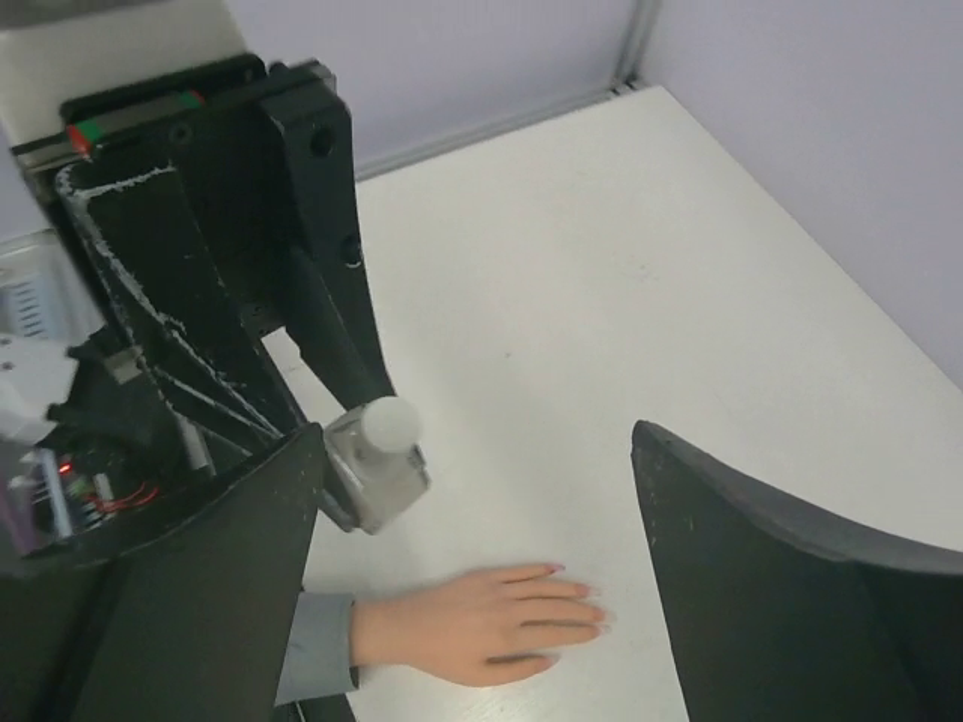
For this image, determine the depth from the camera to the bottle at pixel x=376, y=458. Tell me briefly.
Around 17.5cm.

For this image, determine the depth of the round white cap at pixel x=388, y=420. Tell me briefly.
Around 17.7cm.

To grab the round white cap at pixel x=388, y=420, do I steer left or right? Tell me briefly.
Left, no doubt.

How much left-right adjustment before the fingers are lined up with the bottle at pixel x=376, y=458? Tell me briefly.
3.0cm to the left, roughly.

